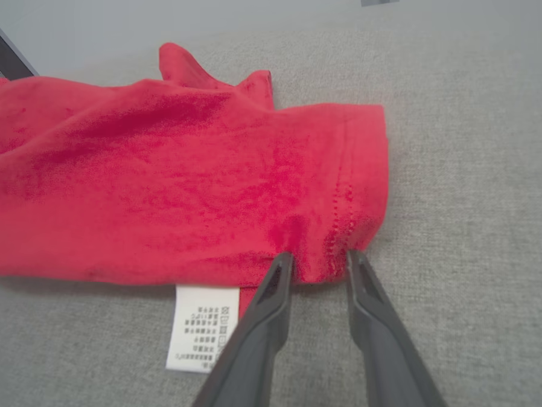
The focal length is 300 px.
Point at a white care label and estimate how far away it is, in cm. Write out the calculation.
Location: (201, 327)
Opposite edges: (197, 372), (209, 287)
Size in the image = √((209 − 197)² + (372 − 287)²) = 86 px
Real size ≈ 2.8 cm
Depth = focal length × real size ÷ size in the image = 300 × 2.8 ÷ 86 = 9.8 cm
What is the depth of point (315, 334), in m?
0.095
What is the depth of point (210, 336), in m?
0.100
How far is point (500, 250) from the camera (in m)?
0.096
